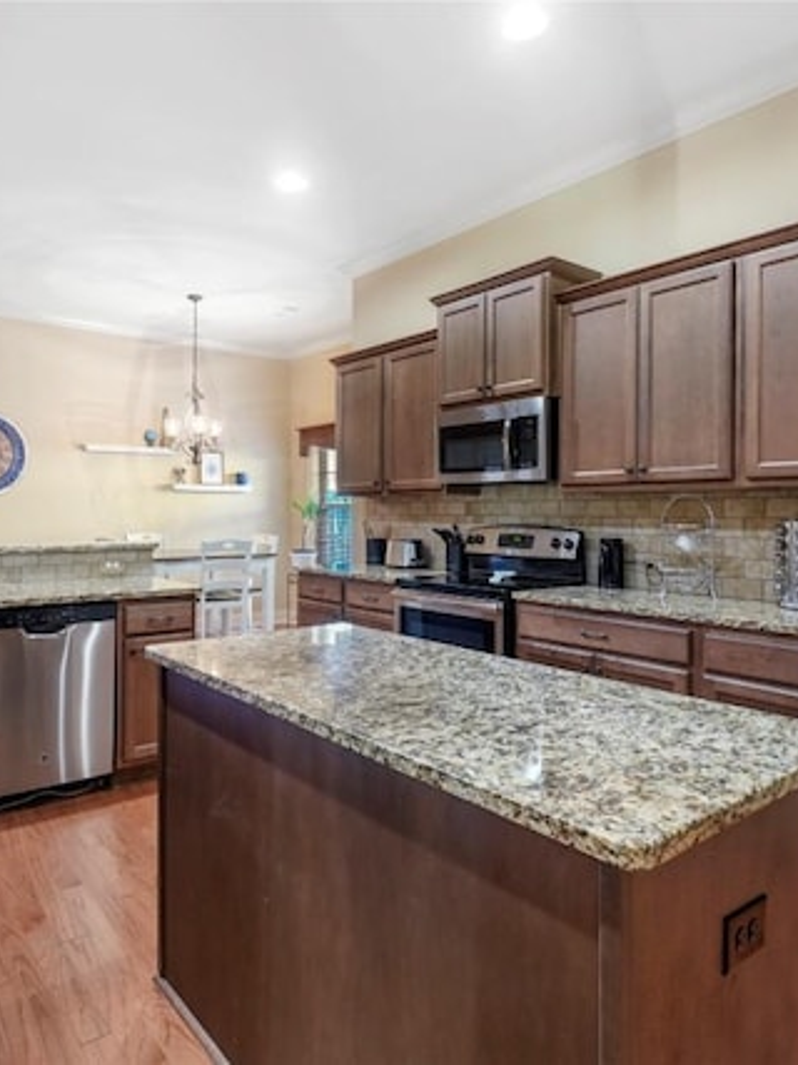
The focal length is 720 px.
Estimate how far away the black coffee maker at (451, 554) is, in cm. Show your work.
Endpoints: (445, 527), (461, 583)
True span ≈ 34.7 cm
Span in the image = √((461 - 445)² + (583 - 527)²) = 58 px
Distance from the camera = focal length × true span / span in the image = 720 × 34.7 / 58 = 430.8 cm
